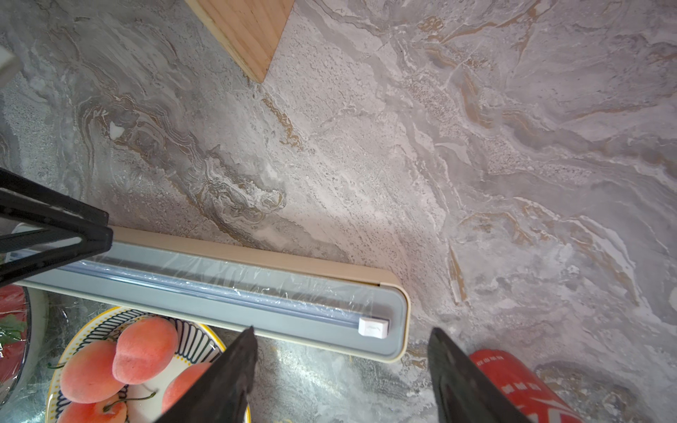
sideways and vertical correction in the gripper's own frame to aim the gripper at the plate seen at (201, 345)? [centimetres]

To center the plate seen at (201, 345) on the tool axis, the gripper moves 14.2 cm to the left and 13.9 cm down.

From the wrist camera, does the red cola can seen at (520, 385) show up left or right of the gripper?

Right, judging by the image.

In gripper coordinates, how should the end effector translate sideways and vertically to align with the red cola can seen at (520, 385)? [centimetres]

The gripper should go 12.6 cm to the right and 9.0 cm down.

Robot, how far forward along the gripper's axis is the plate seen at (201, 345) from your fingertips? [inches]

Close to 3.7 in.

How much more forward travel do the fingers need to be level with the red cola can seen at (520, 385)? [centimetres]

3.4 cm ahead.

